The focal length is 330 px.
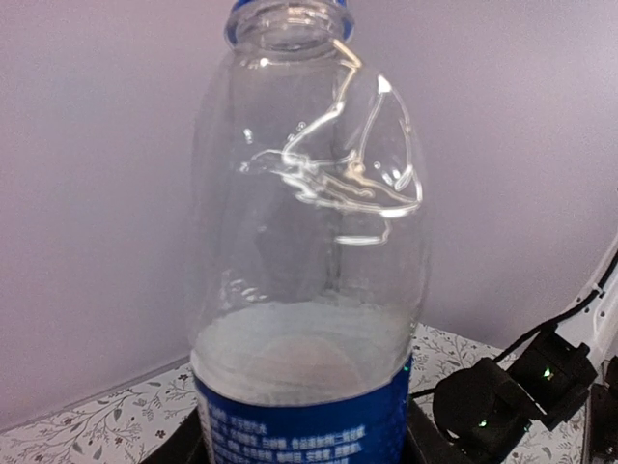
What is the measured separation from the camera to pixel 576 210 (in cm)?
52.0

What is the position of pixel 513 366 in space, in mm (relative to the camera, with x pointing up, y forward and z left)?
(-140, 268, -210)

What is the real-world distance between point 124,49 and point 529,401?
699mm

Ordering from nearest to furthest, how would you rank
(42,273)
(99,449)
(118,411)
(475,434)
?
(475,434)
(99,449)
(42,273)
(118,411)

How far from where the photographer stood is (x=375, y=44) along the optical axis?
76.0cm

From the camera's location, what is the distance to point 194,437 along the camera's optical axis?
0.203ft

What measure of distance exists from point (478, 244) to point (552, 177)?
0.231 m

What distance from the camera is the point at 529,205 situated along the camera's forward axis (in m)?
0.592

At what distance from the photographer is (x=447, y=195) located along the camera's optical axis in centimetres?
72.0

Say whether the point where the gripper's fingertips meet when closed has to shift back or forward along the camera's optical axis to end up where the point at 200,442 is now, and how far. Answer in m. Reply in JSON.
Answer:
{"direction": "back", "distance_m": 0.033}

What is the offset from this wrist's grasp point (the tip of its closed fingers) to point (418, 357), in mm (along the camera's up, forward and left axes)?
(-215, 527, -233)

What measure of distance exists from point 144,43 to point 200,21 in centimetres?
12.5

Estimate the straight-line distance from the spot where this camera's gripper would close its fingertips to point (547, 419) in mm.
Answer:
273

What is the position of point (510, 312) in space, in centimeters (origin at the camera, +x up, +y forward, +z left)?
(-19.7, 65.1, -47.7)

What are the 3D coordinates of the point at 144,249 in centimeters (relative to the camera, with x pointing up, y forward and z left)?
(-3.9, 53.6, 28.6)

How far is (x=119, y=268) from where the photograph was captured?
50.5cm

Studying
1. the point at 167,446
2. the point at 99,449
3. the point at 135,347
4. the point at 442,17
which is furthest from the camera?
the point at 442,17

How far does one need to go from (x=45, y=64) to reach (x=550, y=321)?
726mm

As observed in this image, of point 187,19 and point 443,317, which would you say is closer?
point 187,19

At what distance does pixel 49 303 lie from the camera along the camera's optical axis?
412mm

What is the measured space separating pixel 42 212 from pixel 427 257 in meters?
0.811

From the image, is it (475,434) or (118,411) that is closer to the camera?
(475,434)

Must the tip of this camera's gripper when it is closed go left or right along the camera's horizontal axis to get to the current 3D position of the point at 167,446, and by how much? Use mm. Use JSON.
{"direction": "left", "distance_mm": 31}

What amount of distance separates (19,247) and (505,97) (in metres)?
0.939

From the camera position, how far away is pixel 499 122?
0.602 meters

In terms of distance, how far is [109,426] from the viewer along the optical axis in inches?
15.84
